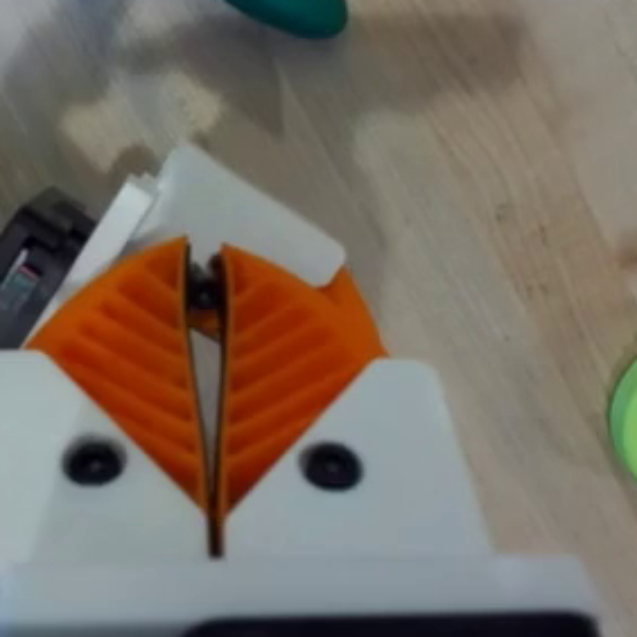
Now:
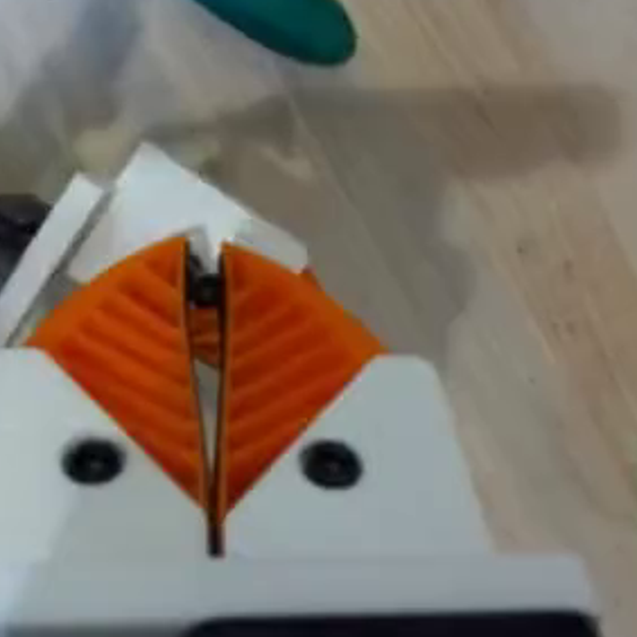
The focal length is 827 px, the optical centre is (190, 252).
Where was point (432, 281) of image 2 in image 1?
[416, 248]
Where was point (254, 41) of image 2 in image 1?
[244, 14]
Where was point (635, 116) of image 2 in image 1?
[609, 89]
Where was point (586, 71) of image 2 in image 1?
[565, 45]
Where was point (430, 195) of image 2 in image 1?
[415, 166]
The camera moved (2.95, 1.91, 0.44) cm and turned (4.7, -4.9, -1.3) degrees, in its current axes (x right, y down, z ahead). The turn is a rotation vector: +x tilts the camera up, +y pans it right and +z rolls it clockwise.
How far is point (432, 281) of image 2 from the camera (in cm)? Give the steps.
Same point in image 1: (416, 248)
Lens distortion: small
With the camera's turn undone = (416, 248) rotated by (-4.7, 4.9, 1.3) degrees = (494, 323)
Disparity in x = 494 − 432 = 62 px
Pixels from centre = 494 − 190 = 304 px
Depth = (focal length × move right − pixels from centre × move ahead) / disparity = (827 × 2.95 − 304 × 0.44) / 62 = (2439.65 − 133.76) / 62 = 2305.89 / 62 = 37.2 cm
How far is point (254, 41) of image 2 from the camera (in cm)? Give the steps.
Same point in image 1: (244, 14)
Lens distortion: small
With the camera's turn undone = (244, 14) rotated by (-4.7, 4.9, 1.3) degrees = (318, 86)
Disparity in x = 318 − 254 = 64 px
Pixels from centre = 318 − 190 = 128 px
Depth = (focal length × move right − pixels from centre × move ahead) / disparity = (827 × 2.95 − 128 × 0.44) / 64 = (2439.65 − 56.32) / 64 = 2383.33 / 64 = 37.2 cm
